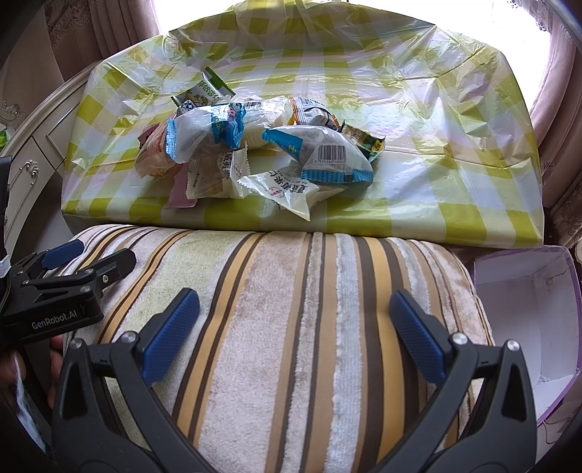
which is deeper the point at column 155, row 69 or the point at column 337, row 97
the point at column 155, row 69
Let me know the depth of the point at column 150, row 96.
0.393 metres
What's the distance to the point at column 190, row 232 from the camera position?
0.174 metres
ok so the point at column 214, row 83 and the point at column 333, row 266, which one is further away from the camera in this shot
the point at column 214, row 83
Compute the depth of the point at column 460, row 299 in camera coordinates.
0.104 metres
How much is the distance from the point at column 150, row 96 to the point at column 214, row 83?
0.328 metres
